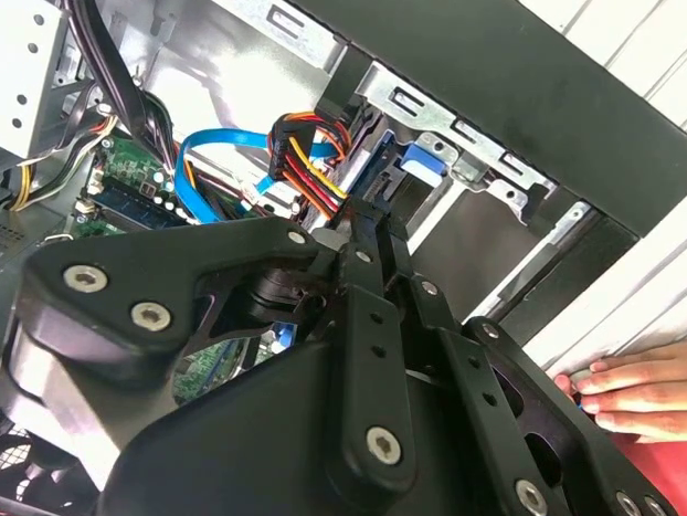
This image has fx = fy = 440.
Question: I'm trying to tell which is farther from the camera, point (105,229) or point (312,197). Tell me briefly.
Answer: Point (105,229) is the farther one.

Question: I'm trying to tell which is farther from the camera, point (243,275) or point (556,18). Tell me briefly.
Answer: Point (556,18) is the farther one.

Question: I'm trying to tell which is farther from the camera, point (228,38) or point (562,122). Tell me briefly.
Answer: Point (228,38) is the farther one.

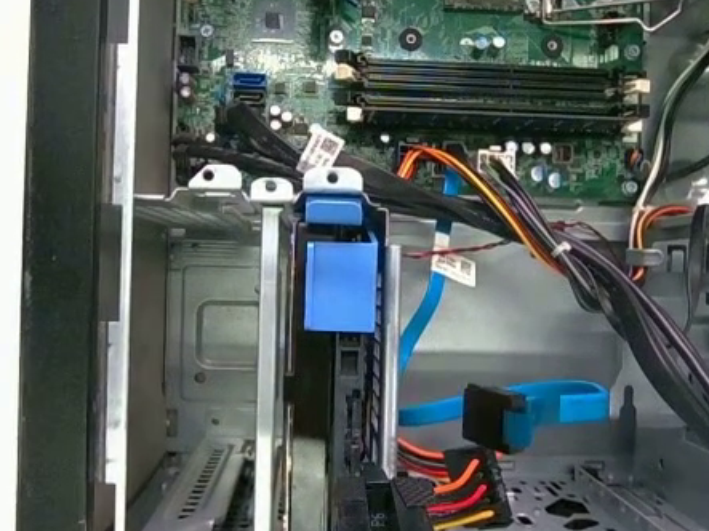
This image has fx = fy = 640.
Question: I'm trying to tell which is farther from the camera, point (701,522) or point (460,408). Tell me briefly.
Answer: Point (701,522) is the farther one.

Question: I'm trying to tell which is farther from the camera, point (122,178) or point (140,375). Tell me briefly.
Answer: Point (140,375) is the farther one.

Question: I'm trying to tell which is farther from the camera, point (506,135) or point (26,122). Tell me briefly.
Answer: Point (506,135) is the farther one.

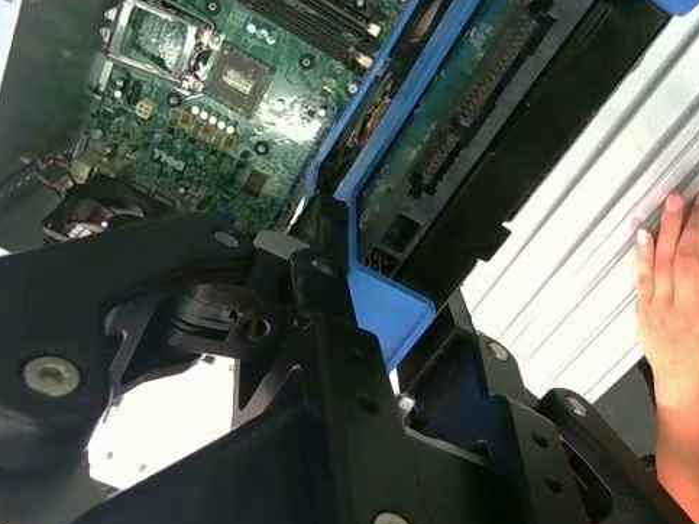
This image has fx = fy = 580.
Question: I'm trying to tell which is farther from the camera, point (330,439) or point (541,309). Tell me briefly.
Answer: Point (541,309) is the farther one.

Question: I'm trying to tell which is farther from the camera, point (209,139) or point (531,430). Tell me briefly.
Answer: Point (209,139) is the farther one.

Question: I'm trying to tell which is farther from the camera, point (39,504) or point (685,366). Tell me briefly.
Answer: Point (685,366) is the farther one.

